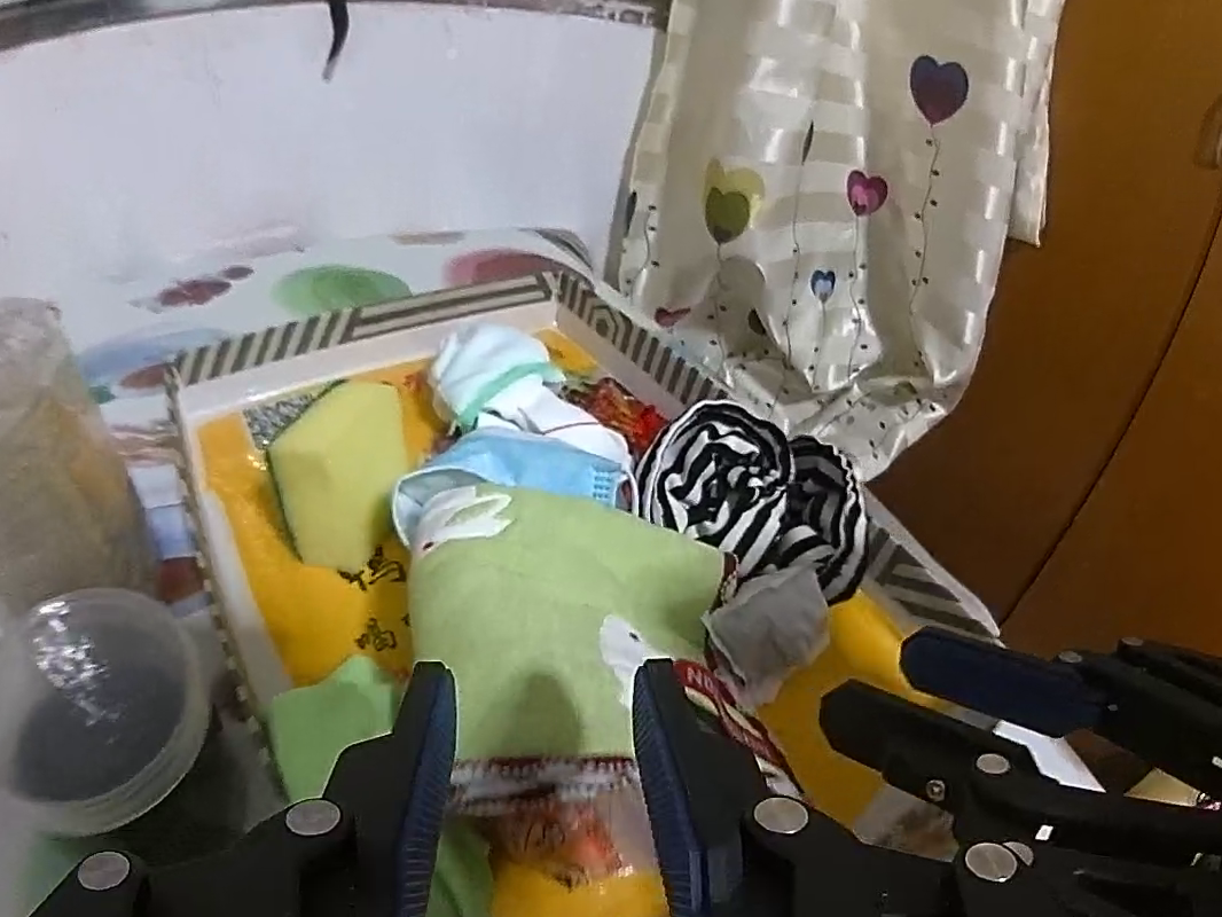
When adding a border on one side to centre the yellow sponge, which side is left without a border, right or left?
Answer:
Right.
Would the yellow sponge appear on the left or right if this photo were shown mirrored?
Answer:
Right.
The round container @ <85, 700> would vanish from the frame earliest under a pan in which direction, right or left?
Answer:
Right.
